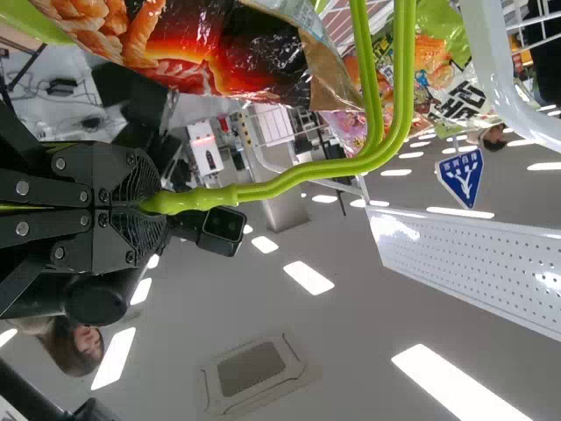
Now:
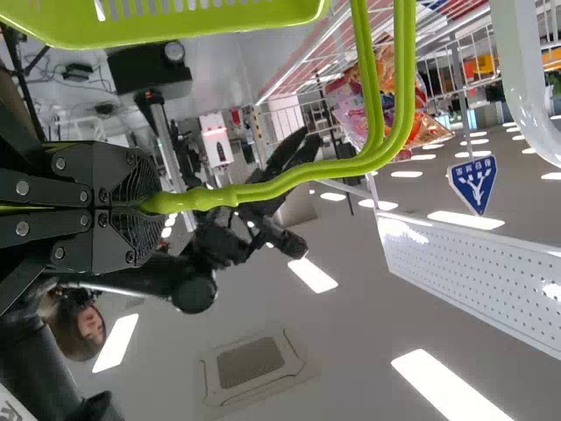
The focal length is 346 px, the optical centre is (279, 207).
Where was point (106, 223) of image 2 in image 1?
on the gripper
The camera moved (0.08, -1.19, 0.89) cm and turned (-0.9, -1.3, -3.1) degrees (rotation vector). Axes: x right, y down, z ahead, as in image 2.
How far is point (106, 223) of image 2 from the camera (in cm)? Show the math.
In image 1: it moves with the camera, so can't triangulate
Depth ~ 16.7 cm
